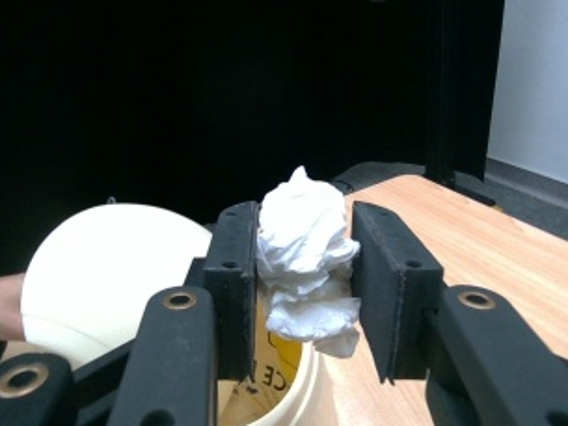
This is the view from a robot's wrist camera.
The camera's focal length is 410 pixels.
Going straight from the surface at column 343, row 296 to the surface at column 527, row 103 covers 5.6 ft.
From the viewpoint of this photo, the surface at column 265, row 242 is 0.3 ft away.
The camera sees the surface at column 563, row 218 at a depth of 4.8 ft.
